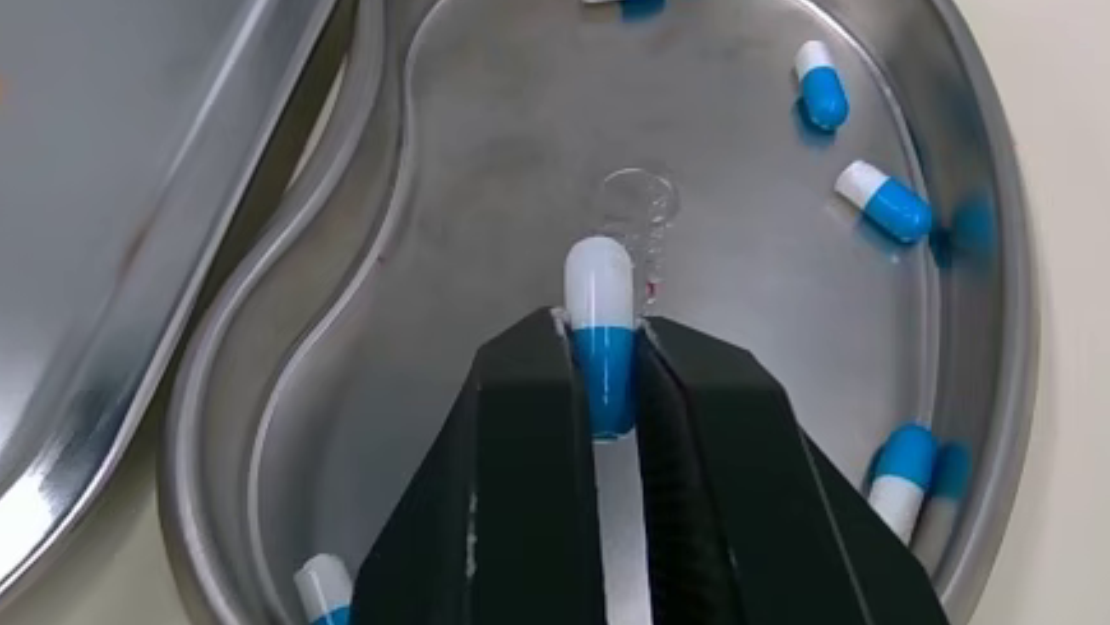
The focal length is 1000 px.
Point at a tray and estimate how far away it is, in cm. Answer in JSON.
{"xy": [514, 121], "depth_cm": 19.1}
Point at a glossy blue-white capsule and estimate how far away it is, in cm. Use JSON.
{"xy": [820, 103], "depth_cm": 18.8}
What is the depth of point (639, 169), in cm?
18.7
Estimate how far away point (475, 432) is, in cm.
7.5
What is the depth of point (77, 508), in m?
0.129
